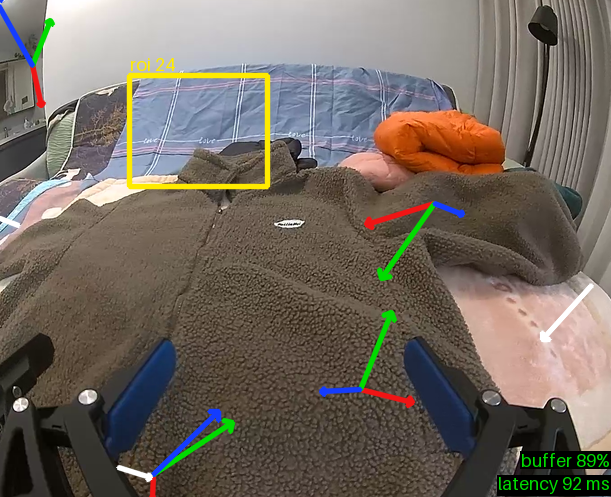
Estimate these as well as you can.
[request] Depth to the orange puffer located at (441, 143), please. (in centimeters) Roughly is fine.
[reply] 39 centimetres
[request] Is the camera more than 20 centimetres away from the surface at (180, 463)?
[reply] no
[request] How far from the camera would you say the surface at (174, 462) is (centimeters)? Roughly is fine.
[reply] 12 centimetres
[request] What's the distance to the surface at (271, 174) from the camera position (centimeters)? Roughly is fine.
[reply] 49 centimetres
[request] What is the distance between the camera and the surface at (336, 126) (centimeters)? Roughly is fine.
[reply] 105 centimetres
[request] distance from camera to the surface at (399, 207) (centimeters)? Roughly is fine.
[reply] 37 centimetres
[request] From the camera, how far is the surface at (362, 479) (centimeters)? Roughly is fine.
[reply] 11 centimetres
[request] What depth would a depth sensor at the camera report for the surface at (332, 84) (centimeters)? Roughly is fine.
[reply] 106 centimetres
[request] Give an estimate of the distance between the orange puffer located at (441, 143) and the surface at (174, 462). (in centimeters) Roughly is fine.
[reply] 50 centimetres
